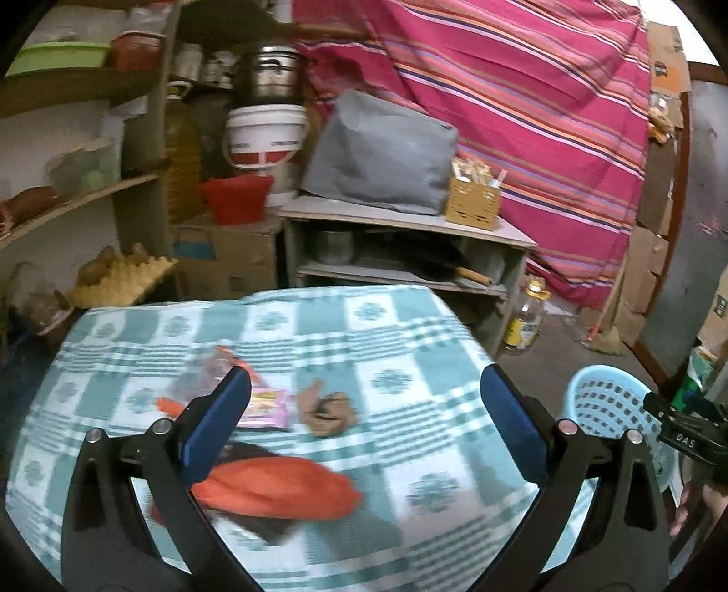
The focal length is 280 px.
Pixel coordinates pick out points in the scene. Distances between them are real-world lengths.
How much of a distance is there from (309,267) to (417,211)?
38.1 cm

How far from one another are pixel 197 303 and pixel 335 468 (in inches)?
13.24

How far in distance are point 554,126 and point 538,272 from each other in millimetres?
704

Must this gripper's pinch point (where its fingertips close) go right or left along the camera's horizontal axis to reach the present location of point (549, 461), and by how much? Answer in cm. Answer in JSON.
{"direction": "right", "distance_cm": 5.1}

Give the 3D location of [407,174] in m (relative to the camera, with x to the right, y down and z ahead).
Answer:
(0.127, -0.336, 0.762)

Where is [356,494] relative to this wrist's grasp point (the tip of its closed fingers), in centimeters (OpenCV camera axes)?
(-0.5, 12.5, 4.7)

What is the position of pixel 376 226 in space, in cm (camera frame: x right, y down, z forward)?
(4.4, -21.3, 93.1)

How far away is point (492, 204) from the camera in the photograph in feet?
2.378

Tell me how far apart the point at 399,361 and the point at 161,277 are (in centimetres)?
66.2

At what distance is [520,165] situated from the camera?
927 mm

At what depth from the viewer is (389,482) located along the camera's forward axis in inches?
8.32

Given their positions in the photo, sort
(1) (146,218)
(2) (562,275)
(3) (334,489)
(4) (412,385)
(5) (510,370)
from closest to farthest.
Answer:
1. (3) (334,489)
2. (4) (412,385)
3. (1) (146,218)
4. (5) (510,370)
5. (2) (562,275)

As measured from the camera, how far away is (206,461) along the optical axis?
64mm

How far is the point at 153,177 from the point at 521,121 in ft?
4.265

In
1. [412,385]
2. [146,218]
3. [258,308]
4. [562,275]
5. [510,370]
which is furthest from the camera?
[562,275]

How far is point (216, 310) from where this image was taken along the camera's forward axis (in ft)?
1.318

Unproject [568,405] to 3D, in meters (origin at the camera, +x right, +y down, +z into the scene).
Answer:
(0.252, 0.141, 0.255)

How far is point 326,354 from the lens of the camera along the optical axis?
363 millimetres

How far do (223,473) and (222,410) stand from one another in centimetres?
12.6

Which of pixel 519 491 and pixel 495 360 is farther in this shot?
pixel 495 360

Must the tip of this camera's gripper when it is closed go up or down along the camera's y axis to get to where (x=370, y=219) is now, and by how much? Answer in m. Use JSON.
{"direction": "up", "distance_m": 0.222}

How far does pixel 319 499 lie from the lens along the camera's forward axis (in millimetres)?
155

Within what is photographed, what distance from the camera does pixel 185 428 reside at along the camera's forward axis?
6.3cm

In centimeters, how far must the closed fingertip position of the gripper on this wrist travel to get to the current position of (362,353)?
24.5

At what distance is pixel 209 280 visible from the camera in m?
0.734

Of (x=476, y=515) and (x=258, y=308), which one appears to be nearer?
(x=476, y=515)

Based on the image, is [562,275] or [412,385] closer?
[412,385]
